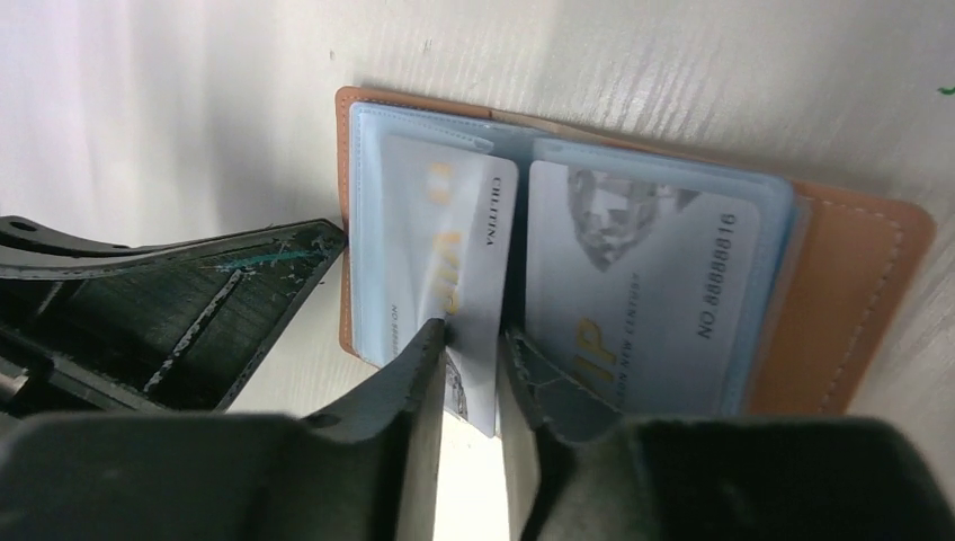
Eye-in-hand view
Figure out the distance from the fingertips to the white VIP card at x=641, y=247.
[A] 12.3 cm
[B] 25.4 cm
[C] 5.9 cm
C
How much lateral travel brings the tool tip in line with the card holder at x=869, y=233?
[A] right 7.9 cm
[B] left 7.9 cm
A
